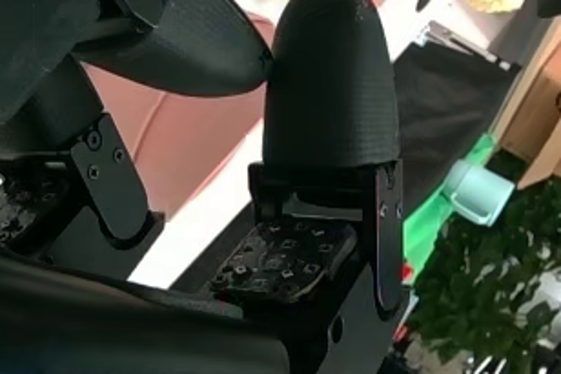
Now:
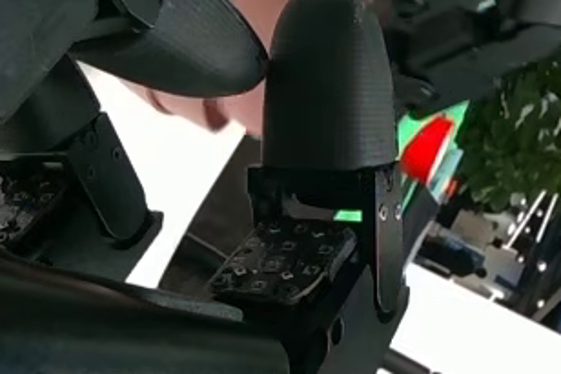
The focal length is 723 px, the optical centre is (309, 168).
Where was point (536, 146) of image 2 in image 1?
[491, 307]
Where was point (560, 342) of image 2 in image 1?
out of view
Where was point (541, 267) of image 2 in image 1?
out of view
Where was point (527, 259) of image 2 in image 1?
out of view
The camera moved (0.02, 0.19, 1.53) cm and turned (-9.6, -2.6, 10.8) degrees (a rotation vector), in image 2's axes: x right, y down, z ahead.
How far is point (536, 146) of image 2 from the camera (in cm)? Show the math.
Same point in image 1: (491, 307)
Lens distortion: small
With the camera's turn undone = (491, 307) rotated by (9.6, 2.6, -10.8) degrees = (535, 146)
Shift in x = 535 - 536 = -1 px, too small to triangulate
Depth by eye: about 402.8 cm
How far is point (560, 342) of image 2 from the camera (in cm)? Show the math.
Same point in image 1: out of view, so can't triangulate
Depth by eye: about 202.8 cm
